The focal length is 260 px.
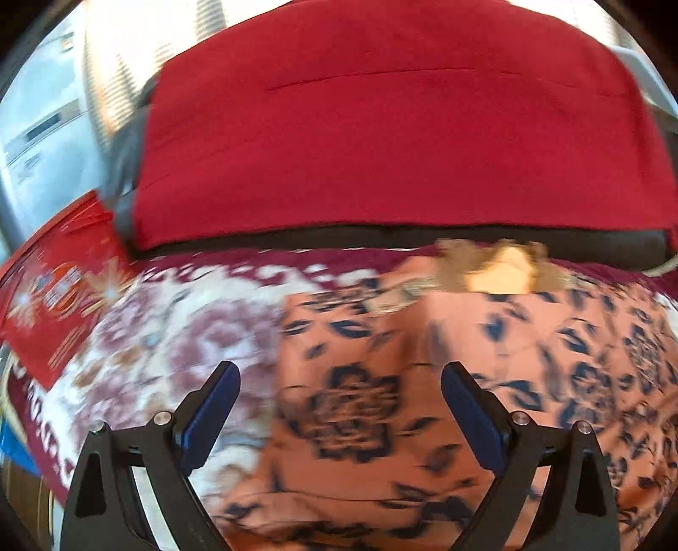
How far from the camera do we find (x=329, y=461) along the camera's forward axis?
0.137 metres

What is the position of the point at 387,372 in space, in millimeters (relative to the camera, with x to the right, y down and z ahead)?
(37, 61, 183)

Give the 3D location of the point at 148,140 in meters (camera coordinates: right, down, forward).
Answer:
(-0.454, -0.358, 0.429)

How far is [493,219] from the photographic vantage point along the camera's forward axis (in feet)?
0.970

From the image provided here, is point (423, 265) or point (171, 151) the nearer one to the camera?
point (423, 265)

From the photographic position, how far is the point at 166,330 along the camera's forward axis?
254 millimetres

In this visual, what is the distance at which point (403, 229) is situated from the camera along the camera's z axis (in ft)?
1.123

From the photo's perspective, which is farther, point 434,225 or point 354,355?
point 434,225

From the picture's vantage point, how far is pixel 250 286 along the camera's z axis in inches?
11.62

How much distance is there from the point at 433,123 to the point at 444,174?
7.9cm

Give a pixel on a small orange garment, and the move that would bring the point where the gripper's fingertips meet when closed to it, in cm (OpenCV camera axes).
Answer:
[424,373], offset (5.8, 2.1, 3.1)

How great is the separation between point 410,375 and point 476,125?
13.42 inches

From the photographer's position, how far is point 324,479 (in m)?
0.126

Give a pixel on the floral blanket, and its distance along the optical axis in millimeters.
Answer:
[178, 322], 260 millimeters

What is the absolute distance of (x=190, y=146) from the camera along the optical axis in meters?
0.394

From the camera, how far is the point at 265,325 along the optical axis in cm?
25.6

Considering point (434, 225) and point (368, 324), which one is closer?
point (368, 324)

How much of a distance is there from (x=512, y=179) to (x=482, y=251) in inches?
5.75

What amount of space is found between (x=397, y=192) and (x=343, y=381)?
9.98 inches
